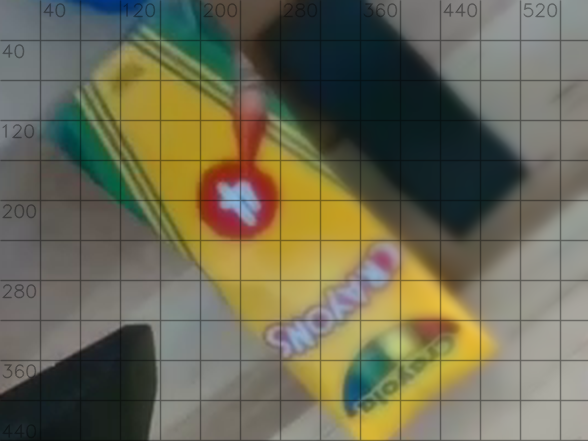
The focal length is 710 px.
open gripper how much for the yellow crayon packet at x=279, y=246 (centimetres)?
3.2

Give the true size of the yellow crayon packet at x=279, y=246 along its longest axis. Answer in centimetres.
9.4

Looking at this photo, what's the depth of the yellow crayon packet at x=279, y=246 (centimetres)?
13.7

